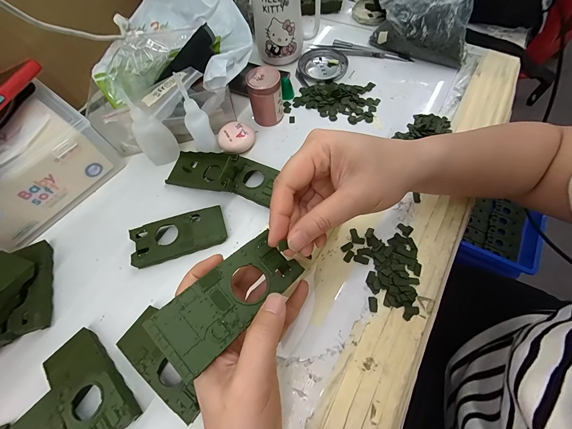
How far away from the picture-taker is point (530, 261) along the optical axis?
2.635 feet

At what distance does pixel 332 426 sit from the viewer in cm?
22.5

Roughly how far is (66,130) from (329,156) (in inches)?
12.03

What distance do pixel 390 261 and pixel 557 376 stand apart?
146 millimetres

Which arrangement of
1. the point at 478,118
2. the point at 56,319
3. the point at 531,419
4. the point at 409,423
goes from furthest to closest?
1. the point at 409,423
2. the point at 478,118
3. the point at 56,319
4. the point at 531,419

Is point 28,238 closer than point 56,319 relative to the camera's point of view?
No

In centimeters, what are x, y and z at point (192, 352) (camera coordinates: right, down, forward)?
(-5.7, 8.3, 16.1)

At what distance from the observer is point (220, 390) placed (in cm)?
16.0

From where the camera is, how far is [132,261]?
0.951 feet

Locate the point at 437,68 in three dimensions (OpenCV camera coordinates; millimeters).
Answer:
(243, -234, 428)

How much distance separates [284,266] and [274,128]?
0.25 m

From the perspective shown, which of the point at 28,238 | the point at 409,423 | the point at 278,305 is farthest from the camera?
the point at 409,423

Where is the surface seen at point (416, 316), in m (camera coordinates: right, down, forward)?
(0.128, 0.100, 0.262)

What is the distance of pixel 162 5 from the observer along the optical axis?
0.36 meters

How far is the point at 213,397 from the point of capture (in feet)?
0.52

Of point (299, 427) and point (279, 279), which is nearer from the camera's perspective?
point (279, 279)

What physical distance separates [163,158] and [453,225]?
14.55 inches

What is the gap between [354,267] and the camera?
28.8 cm

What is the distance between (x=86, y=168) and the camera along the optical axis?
1.107 ft

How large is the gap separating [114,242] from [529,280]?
42.68 inches

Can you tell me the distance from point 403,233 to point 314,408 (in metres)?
0.20

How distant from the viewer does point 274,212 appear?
0.18 metres
